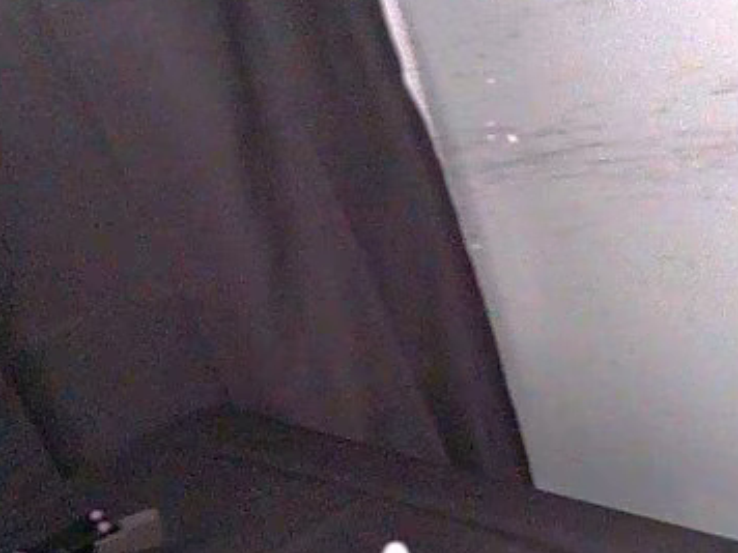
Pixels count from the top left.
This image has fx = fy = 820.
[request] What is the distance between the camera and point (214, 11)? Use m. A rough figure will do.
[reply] ~0.81 m
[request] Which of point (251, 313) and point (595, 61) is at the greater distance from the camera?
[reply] point (251, 313)
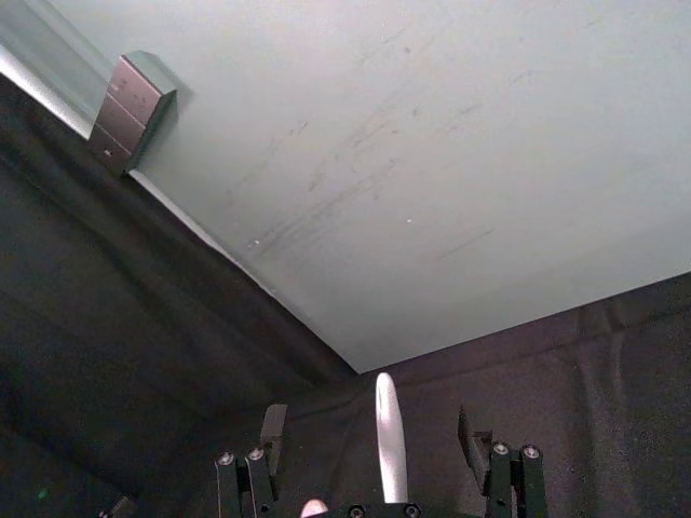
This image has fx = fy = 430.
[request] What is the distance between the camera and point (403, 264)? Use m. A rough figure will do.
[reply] ~0.81 m
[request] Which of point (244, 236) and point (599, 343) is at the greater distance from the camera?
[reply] point (244, 236)
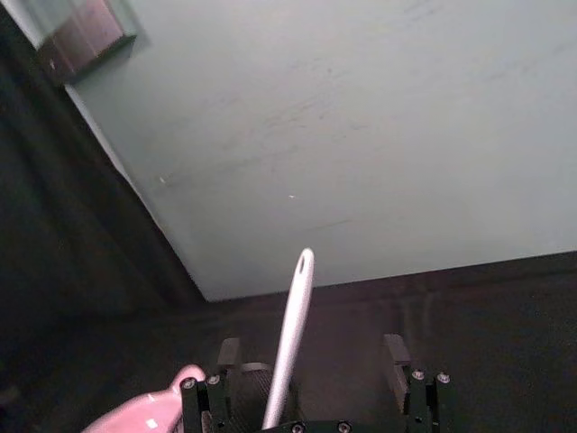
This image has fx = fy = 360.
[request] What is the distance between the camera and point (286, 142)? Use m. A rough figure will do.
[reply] ~0.74 m
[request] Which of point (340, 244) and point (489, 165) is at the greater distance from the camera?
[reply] point (340, 244)
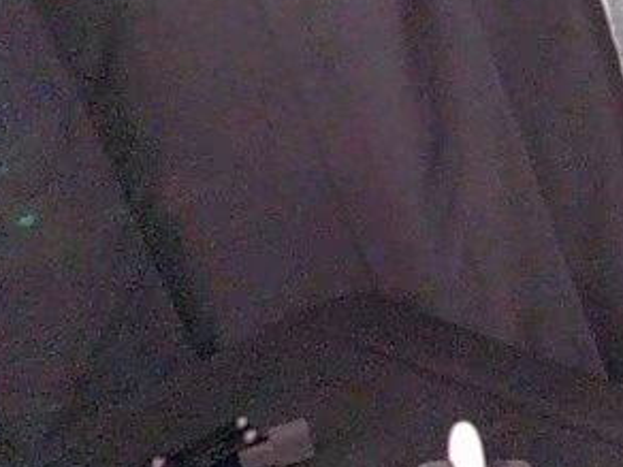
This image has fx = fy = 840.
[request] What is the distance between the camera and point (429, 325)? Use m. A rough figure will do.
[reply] ~0.74 m
